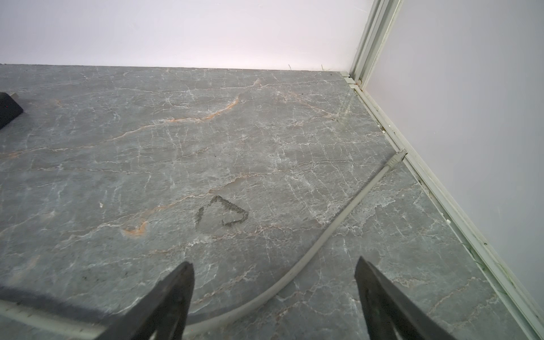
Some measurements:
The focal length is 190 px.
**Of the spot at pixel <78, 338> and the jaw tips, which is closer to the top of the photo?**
the jaw tips

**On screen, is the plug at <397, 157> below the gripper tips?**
no

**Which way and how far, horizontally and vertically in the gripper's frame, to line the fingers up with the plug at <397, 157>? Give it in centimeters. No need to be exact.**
right: 17 cm, down: 2 cm

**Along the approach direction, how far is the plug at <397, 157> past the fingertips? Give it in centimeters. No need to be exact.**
17 cm

